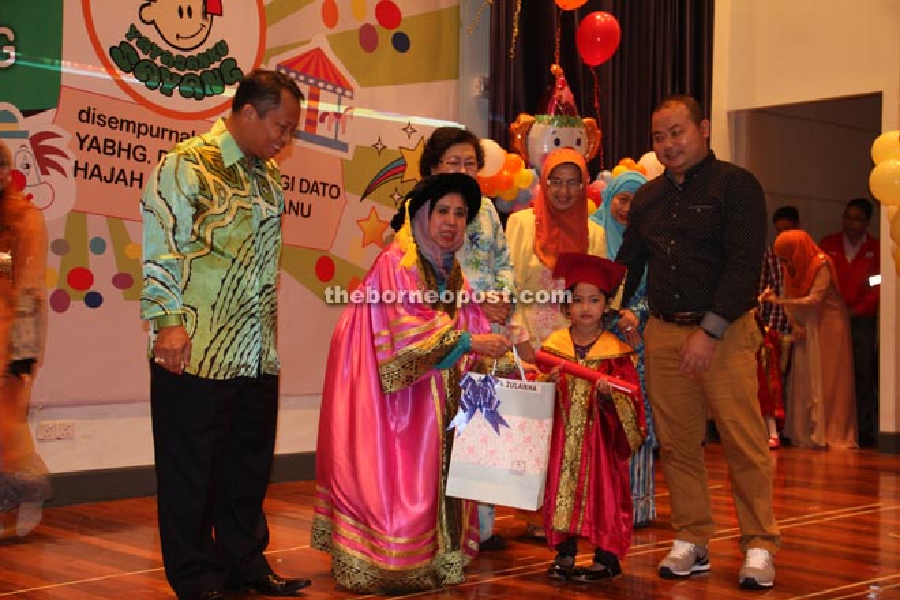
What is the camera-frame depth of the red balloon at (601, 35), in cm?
660.9
